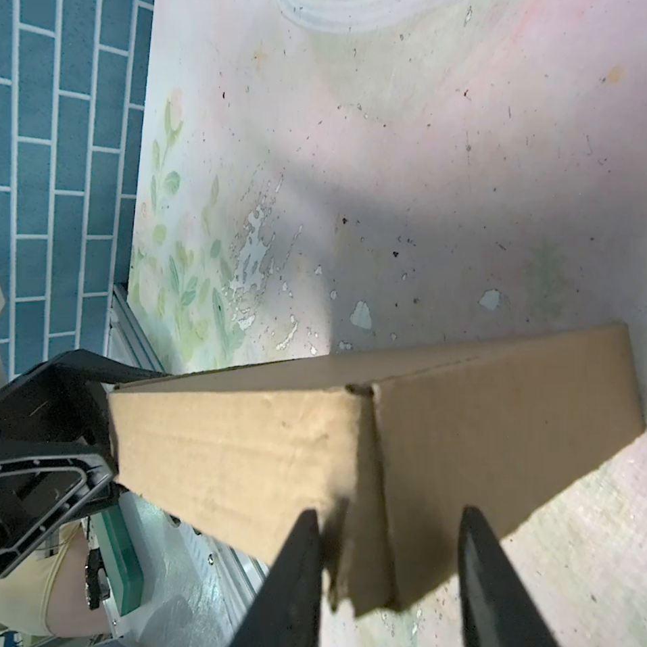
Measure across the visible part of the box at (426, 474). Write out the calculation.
Physical span ≈ 15.9 cm
Edges: (159, 507), (617, 451)
Span in pixels = sqrt((617 - 159)^2 + (507 - 451)^2) = 461 px
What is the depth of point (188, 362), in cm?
51.7
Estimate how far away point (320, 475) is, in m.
0.091
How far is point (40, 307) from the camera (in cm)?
67.6
